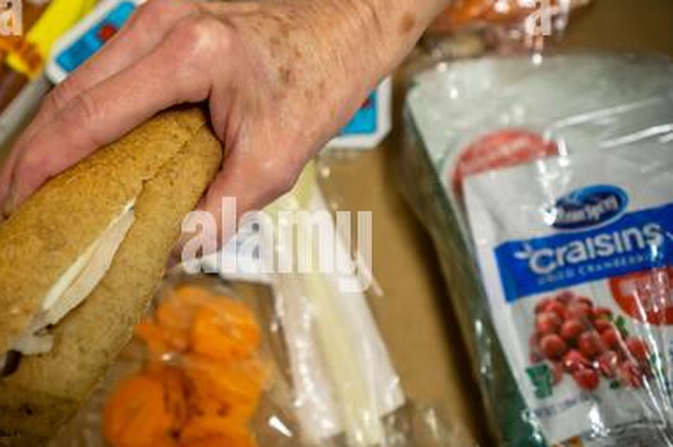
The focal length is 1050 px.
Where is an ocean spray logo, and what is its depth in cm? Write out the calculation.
Pixel: (587, 206)
Endpoints: (548, 219), (628, 197)
Apparent span = √((628 - 548)² + (219 - 197)²) = 83 px
Physical span ≈ 3.9 cm
Depth = focal length × physical span / apparent span = 1050 × 3.9 / 83 = 49.3 cm
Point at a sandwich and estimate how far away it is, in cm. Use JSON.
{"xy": [66, 287], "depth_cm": 37.0}
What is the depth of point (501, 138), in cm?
52.9
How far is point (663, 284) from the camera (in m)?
0.48
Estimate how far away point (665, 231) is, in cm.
48.6
